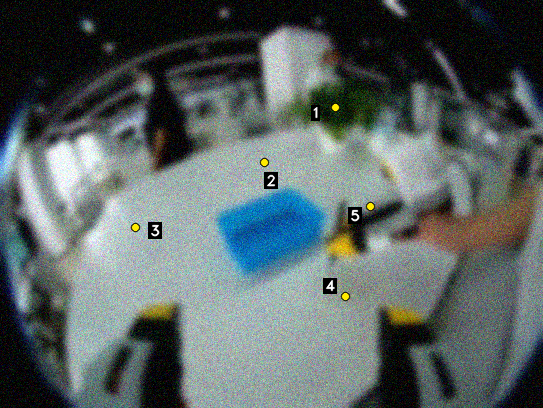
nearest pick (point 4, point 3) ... Point 4.
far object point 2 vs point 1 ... Point 2.
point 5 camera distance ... 23 centimetres.
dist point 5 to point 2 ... 52 centimetres.
